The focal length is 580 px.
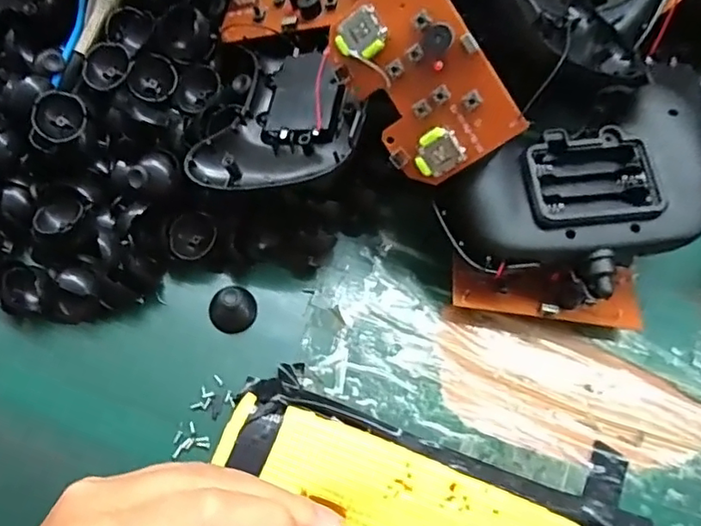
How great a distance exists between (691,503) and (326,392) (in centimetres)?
17.8

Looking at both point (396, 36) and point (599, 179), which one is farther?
point (599, 179)

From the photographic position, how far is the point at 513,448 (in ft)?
0.996

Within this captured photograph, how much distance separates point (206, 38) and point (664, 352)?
11.74 inches

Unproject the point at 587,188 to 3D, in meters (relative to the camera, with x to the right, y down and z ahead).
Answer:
(0.111, -0.034, 0.315)

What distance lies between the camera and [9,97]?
0.296 metres

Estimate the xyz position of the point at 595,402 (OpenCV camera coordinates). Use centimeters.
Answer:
(12.1, 7.3, 32.2)

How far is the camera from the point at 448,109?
0.293 m

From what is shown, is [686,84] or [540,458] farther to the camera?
[686,84]

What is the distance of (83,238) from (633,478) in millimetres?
306

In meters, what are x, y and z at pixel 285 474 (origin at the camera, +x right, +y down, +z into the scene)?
(-0.032, 0.102, 0.270)

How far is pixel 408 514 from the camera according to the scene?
270mm

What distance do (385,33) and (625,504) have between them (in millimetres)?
251

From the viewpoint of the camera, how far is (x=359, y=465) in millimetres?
277

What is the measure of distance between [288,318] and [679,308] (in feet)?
0.678

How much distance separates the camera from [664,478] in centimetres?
30.9

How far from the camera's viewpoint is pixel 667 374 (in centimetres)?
33.3

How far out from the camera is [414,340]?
0.324 m

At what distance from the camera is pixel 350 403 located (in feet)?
0.999

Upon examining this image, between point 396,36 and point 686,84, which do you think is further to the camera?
point 686,84

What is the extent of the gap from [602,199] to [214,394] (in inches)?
8.45

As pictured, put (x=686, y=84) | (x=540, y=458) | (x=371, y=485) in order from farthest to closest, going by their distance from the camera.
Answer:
(x=686, y=84)
(x=540, y=458)
(x=371, y=485)

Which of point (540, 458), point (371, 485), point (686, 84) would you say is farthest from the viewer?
point (686, 84)
